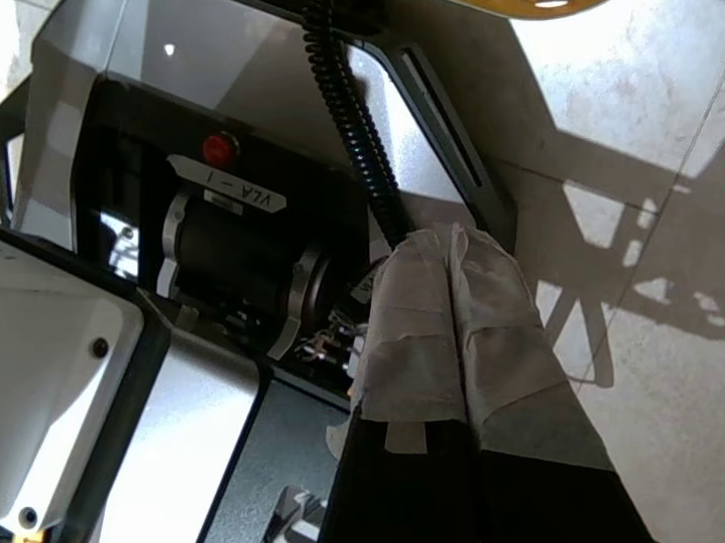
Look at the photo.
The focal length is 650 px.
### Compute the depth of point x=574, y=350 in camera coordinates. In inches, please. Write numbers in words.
thirty inches

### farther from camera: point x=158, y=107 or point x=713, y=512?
point x=713, y=512

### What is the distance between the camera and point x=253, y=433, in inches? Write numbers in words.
thirteen inches

